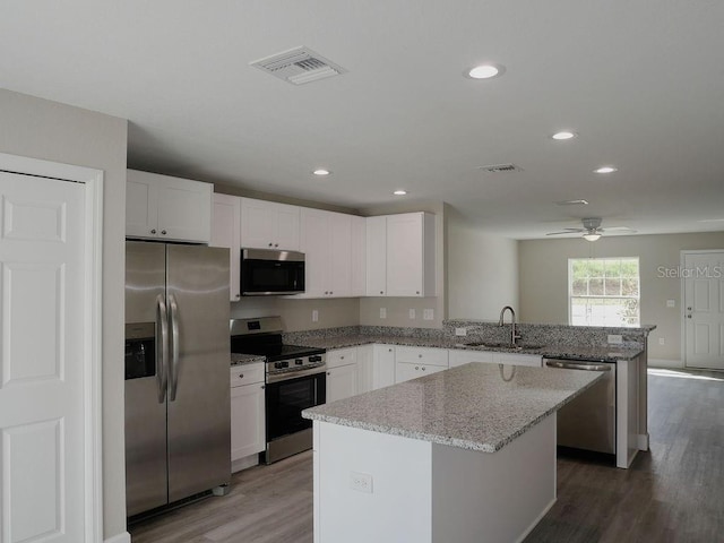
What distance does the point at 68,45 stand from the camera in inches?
80.6

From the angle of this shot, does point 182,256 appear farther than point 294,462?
No

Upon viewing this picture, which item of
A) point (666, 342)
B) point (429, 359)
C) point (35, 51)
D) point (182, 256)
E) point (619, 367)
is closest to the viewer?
point (35, 51)

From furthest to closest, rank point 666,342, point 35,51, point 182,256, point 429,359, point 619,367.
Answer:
point 666,342
point 429,359
point 619,367
point 182,256
point 35,51

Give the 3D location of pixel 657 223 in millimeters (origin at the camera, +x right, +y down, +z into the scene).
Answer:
(4212, -685, 7766)

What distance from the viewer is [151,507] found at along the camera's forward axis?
336 centimetres

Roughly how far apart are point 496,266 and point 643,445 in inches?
219

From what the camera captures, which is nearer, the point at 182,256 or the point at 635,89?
the point at 635,89

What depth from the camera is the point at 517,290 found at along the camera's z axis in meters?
11.1

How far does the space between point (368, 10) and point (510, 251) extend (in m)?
9.44

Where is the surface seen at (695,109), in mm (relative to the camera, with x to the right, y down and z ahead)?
(1667, -812, 2729)

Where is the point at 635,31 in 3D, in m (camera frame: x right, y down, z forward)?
(0.95, -0.84, 1.90)

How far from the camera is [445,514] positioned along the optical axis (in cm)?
222

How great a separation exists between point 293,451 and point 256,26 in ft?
11.9

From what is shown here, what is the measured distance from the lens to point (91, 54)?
213cm

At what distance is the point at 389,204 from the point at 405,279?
0.88 meters

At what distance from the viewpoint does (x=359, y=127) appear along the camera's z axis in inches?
121

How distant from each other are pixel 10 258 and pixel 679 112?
3.35m

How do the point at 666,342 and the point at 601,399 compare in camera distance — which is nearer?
the point at 601,399

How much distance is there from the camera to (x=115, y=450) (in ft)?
9.53

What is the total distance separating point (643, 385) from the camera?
4855mm

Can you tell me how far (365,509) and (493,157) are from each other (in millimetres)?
2522

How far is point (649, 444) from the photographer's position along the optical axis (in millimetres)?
4949
